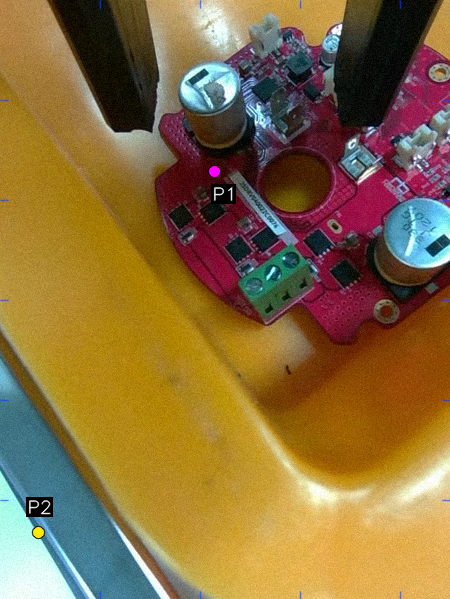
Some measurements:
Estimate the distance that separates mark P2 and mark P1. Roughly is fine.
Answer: 0.10 metres
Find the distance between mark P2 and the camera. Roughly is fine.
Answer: 0.10 metres
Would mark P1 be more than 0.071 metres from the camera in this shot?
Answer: yes
